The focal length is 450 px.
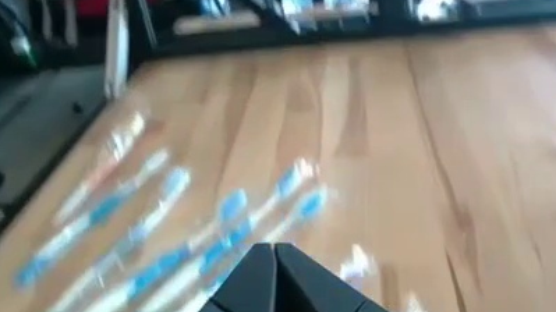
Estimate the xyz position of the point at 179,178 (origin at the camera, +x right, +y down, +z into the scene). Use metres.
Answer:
(-0.092, 0.021, 0.415)

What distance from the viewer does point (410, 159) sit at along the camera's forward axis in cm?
40.7

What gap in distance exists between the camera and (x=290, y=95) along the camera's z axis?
534 mm

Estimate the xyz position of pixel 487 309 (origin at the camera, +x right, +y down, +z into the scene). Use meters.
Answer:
(0.124, 0.092, 0.275)

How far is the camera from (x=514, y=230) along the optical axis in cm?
32.6

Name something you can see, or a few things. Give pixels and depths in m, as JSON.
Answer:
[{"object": "wrapped toothbrushes", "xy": [237, 233], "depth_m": 0.346}]

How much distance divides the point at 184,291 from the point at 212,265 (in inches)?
1.13

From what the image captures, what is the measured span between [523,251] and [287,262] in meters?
0.274

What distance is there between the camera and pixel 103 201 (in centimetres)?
39.7

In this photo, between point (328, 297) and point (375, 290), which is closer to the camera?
point (328, 297)

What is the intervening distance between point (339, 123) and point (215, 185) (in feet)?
0.486

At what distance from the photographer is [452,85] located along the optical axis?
50.8 centimetres

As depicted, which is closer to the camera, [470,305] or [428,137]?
[470,305]

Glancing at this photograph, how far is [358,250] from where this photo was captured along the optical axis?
325 mm

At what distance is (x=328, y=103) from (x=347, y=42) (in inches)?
7.07

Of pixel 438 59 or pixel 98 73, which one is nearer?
pixel 438 59

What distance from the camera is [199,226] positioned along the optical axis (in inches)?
14.11

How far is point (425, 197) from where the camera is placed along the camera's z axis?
36.4cm
